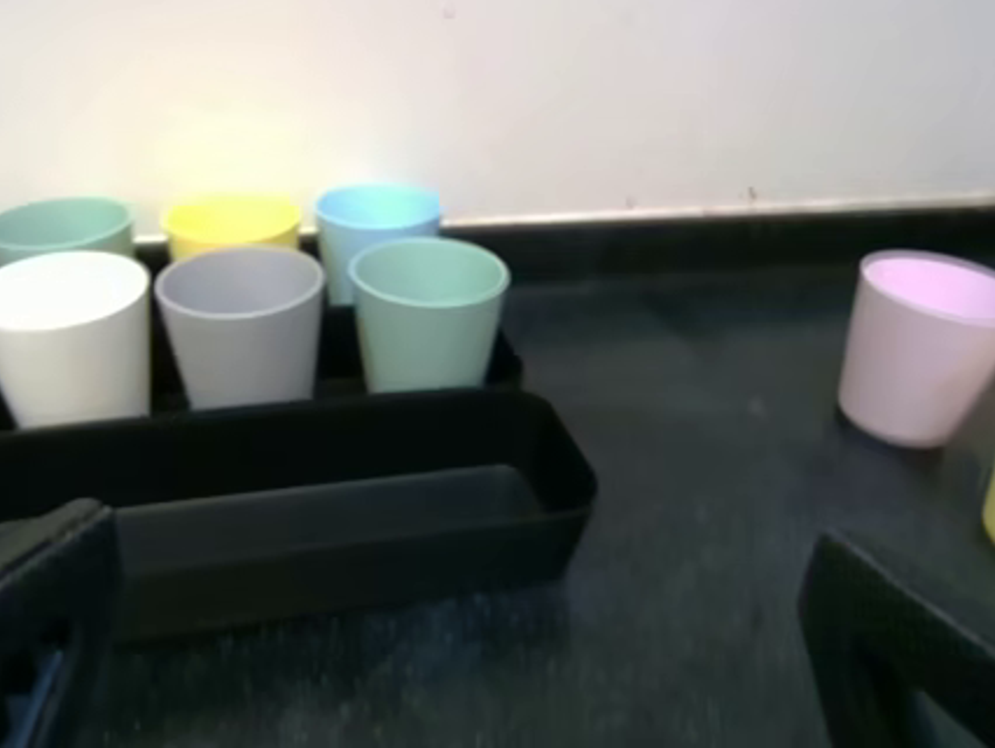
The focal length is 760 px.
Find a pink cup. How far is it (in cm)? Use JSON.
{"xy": [919, 335], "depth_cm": 36.0}
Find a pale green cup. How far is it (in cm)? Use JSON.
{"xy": [430, 281], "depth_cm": 38.4}
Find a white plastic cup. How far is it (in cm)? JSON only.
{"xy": [47, 288], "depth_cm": 34.2}
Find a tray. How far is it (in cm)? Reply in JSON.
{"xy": [337, 503], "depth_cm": 34.2}
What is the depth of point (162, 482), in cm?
33.3
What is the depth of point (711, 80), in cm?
50.4
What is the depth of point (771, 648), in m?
0.280
